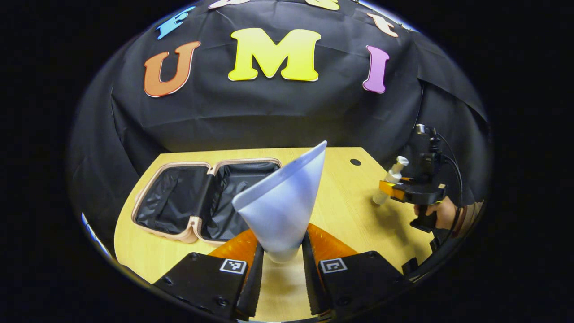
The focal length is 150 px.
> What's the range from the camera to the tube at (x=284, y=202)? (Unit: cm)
Maybe 7 cm.
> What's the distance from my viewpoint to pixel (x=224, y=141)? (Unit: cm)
Approximately 56 cm.
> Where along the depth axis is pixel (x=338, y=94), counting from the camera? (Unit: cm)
I'd say 50 cm.
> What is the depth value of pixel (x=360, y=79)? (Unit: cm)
I'd say 45 cm.
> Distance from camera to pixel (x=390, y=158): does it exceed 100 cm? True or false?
False.
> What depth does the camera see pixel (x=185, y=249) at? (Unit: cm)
About 22 cm.
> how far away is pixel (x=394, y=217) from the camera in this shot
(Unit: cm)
Close to 35 cm.
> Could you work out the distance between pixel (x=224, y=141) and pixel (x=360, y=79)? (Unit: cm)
67 cm
